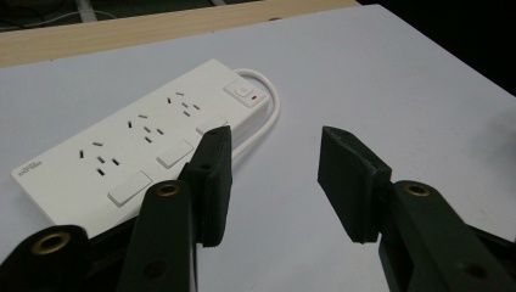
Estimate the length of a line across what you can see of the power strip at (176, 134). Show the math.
Actual size: about 20.7 cm
Edge pixels: (43, 210), (258, 89)
Apparent size = sqrt((258 - 43)^2 + (210 - 89)^2) = 247 px
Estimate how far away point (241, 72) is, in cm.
32.5
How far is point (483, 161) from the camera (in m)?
0.33
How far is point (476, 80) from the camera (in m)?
0.45
